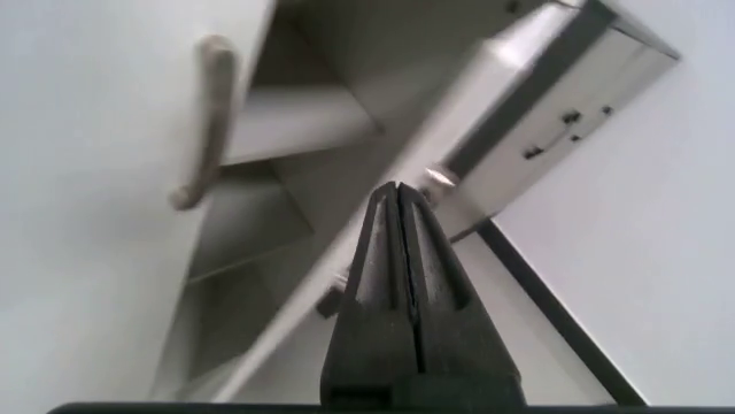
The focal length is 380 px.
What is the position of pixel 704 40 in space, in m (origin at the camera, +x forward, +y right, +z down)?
(0.720, 0.666, -0.329)

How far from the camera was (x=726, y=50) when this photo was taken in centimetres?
70.3

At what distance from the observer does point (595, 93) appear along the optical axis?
56.7 centimetres

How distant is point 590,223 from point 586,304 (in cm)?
22.8

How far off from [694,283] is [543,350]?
15.38 inches

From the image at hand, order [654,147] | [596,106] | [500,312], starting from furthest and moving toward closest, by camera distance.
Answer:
[500,312]
[654,147]
[596,106]

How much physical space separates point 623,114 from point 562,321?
0.58 meters

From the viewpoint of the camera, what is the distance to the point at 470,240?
1.13m

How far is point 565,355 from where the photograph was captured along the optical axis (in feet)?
3.47

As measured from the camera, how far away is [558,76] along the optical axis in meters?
0.41

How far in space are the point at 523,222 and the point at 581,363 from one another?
44.6cm

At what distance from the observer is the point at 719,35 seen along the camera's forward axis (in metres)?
0.71

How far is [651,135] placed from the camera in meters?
0.81

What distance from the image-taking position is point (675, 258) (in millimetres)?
844

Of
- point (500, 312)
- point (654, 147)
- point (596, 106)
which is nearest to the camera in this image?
point (596, 106)

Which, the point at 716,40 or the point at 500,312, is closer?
the point at 716,40

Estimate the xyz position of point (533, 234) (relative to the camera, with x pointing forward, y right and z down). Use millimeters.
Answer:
(1059, 482, 68)

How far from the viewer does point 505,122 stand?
45.9 centimetres

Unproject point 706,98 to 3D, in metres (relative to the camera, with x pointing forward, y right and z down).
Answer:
(0.738, 0.688, -0.223)

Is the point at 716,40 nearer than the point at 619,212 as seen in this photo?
Yes

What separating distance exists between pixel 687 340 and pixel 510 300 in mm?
405

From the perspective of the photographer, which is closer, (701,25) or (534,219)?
(701,25)

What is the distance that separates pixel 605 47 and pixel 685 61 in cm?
51.8
